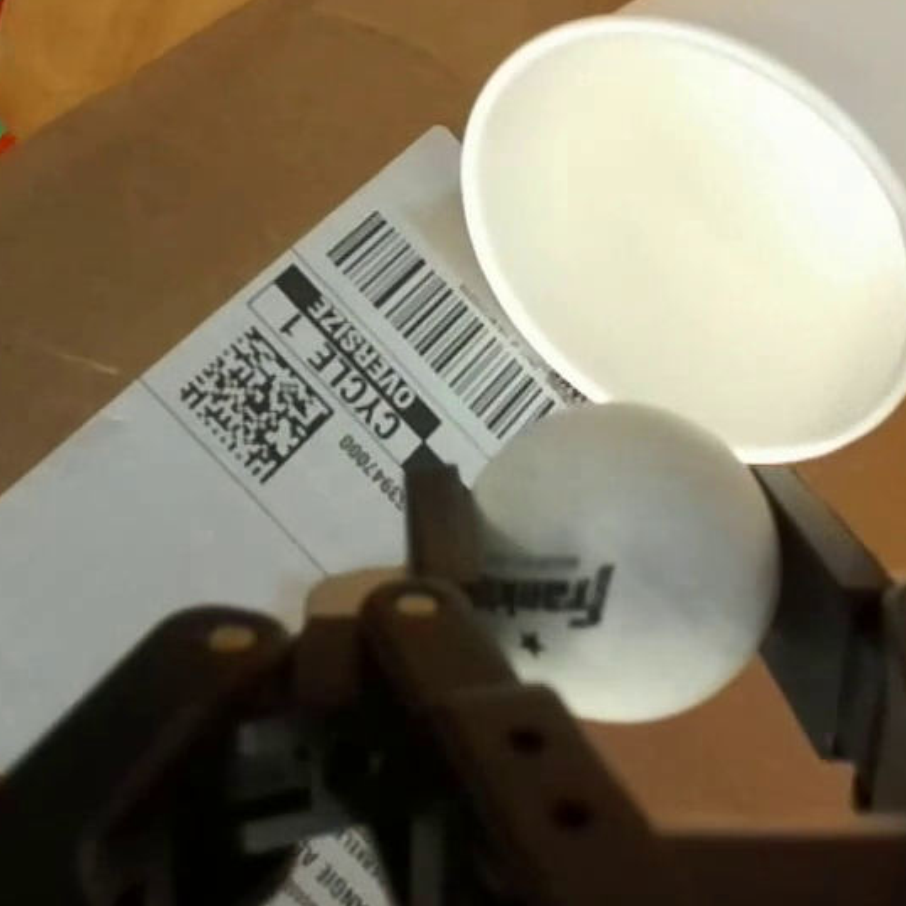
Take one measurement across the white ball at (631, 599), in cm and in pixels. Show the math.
Actual size ~ 3.8 cm
Edges: (613, 407), (644, 722)
Size in the image = sqrt((644 - 613)**2 + (722 - 407)**2) = 317 px
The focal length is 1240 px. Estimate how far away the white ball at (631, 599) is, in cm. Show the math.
Depth = focal length * actual size / size in the image = 1240 * 3.8 / 317 = 14.9 cm
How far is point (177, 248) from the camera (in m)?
0.23
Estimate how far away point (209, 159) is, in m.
0.24
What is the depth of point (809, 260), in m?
0.21
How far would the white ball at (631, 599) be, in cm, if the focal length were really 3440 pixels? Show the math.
Depth = focal length * actual size / size in the image = 3440 * 3.8 / 317 = 41.2 cm
